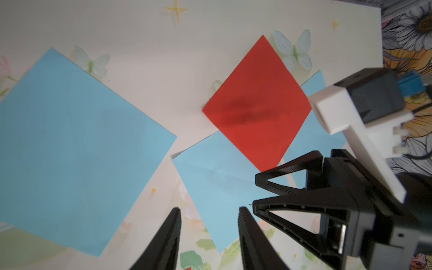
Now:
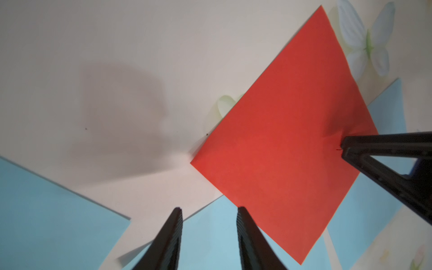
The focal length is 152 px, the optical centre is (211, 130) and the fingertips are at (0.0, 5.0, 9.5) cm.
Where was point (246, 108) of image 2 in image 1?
[228, 86]
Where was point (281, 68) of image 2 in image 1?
[244, 66]
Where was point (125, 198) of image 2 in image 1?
[174, 126]
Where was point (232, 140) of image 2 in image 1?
[222, 102]
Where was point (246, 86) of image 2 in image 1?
[226, 75]
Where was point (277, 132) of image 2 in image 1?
[246, 99]
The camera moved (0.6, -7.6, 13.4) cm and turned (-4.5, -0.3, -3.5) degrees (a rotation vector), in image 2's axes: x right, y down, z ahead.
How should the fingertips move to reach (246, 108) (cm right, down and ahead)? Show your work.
In image 1: (228, 86)
Lens distortion: small, but non-square pixels can throw off triangulation
Depth by eye: about 13.7 cm
Right of the camera = (x - centre x) * depth / focal length = (246 - 211) * 13.7 / 152 = 3.2 cm
Down from the camera = (y - centre y) * depth / focal length = (108 - 130) * 13.7 / 152 = -2.0 cm
Offset = (right, down, depth) - fingertips = (3.2, -2.0, 13.7) - (0.0, 5.0, 9.5) = (3.2, -7.0, 4.2) cm
Would closing now pinch that exact spot? no
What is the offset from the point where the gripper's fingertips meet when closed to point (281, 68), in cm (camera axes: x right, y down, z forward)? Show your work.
In image 1: (244, 66)
Lens distortion: small
With the camera's turn undone = (244, 66) rotated by (4.5, 0.3, 3.5) degrees = (250, 54)
Shift in x = 250 - 281 = -31 px
Pixels from centre = 250 - 211 = 39 px
Depth = (focal length * move right - pixels from centre * move ahead) / shift = (152 * 0.6 - 39 * 13.4) / (-31) = (91.2 - 522.6) / (-31) = -431.4 / (-31) = 13.9 cm
Right of the camera: about 6.4 cm
Down from the camera: about -5.4 cm
Offset = (right, down, depth) - fingertips = (6.4, -5.4, 13.9) - (0.0, 5.0, 9.5) = (6.4, -10.4, 4.4) cm
Would closing now pinch that exact spot? no
